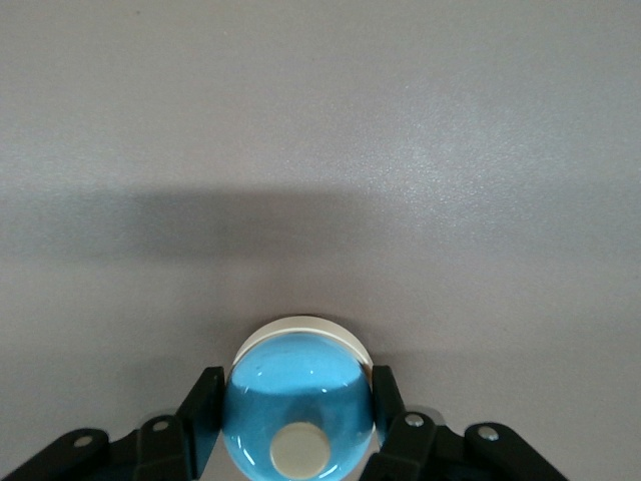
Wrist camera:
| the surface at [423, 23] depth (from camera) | 15.2 cm |
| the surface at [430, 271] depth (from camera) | 16.3 cm |
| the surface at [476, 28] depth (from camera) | 15.2 cm |
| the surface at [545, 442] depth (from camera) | 17.0 cm |
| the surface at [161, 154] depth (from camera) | 15.9 cm |
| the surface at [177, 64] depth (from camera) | 15.5 cm |
